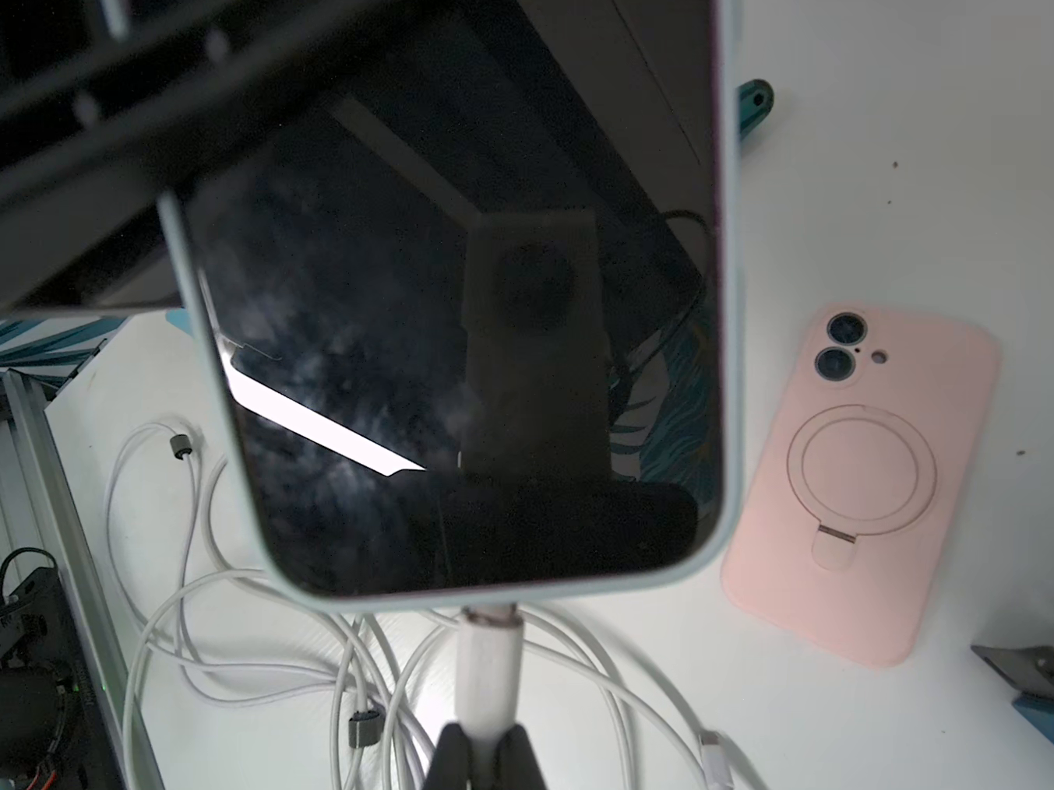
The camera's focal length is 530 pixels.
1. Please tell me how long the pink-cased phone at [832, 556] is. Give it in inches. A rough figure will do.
6
